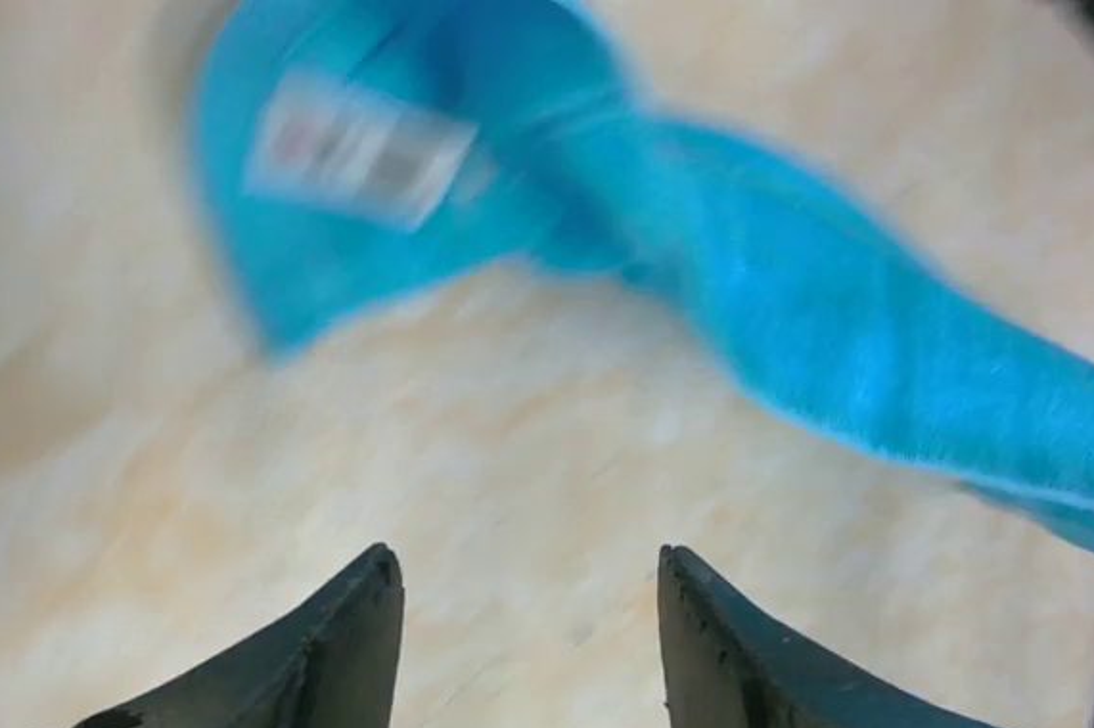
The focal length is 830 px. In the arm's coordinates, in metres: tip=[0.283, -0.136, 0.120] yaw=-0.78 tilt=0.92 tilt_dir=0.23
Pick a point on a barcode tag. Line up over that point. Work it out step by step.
Barcode tag: pixel (361, 154)
Where the gripper would land: (308, 485)
Error right in the image ≈ 0.014 m
Error up in the image ≈ 0.093 m
Image right, in the arm's axes = (cos(yaw), sin(yaw)) = (cos(-0.78), sin(-0.78)) = (0.711, -0.703)
Image up, in the arm's axes = (-sin(yaw), cos(yaw)) = (0.703, 0.711)
Move = error right × image right + error up × image up = 0.014 × (0.711, -0.703) + 0.093 × (0.703, 0.711) = (0.075, 0.056) m
New position = tip + move = (0.283, -0.136) + (0.075, 0.056) = (0.358, -0.080) m
Length of the move = √(0.075² + 0.056²) = 0.094 m
Lined up before the move (within 0.02 m)? 0.094 ≥ 0.02, so no
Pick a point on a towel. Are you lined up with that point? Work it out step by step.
Towel: pixel (478, 91)
Where the gripper would land: (308, 485)
Error right in the image ≈ 0.046 m
Error up in the image ≈ 0.113 m
Image right, in the arm's axes = (cos(yaw), sin(yaw)) = (cos(-0.78), sin(-0.78)) = (0.711, -0.703)
Image up, in the arm's axes = (-sin(yaw), cos(yaw)) = (0.703, 0.711)
Move = error right × image right + error up × image up = 0.046 × (0.711, -0.703) + 0.113 × (0.703, 0.711) = (0.112, 0.048) m
New position = tip + move = (0.283, -0.136) + (0.112, 0.048) = (0.395, -0.088) m
Length of the move = √(0.112² + 0.048²) = 0.122 m
Lined up (within 0.02 m)? 0.122 ≥ 0.02, so no
